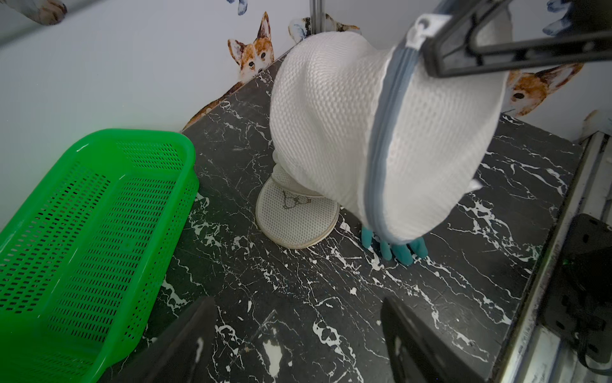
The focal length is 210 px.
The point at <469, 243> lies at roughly 14.2 inches from the camera.
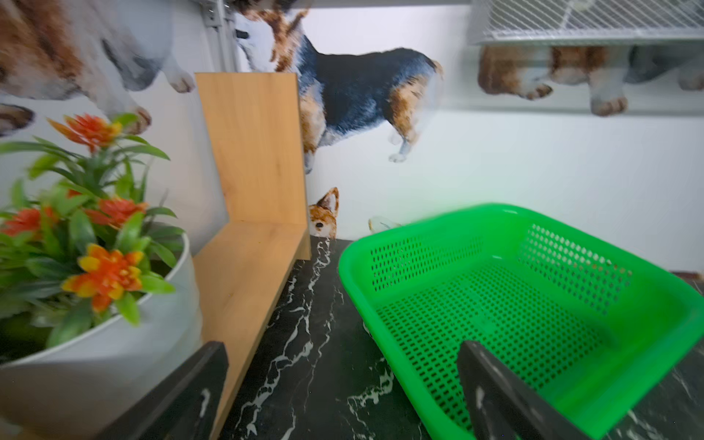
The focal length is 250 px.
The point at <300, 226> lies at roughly 16.3 inches from the camera.
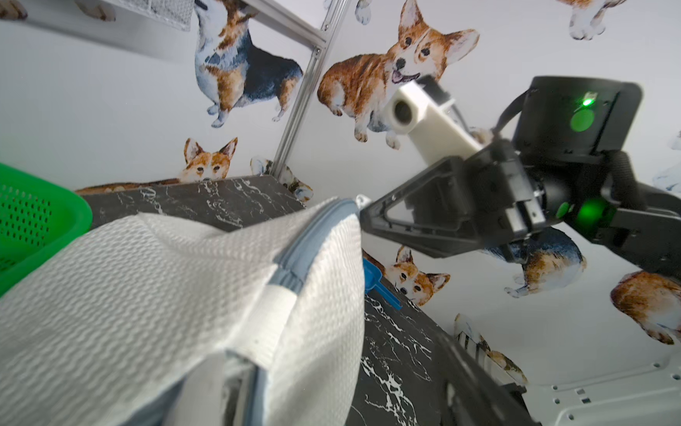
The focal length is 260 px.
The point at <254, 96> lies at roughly 26.8 inches from the camera.
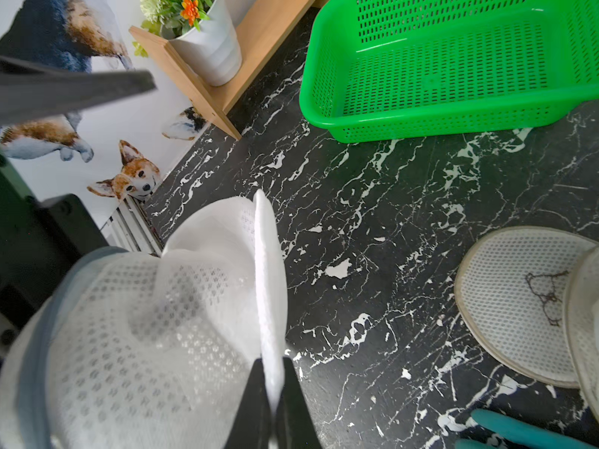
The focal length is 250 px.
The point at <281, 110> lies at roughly 21.4 inches from the camera.
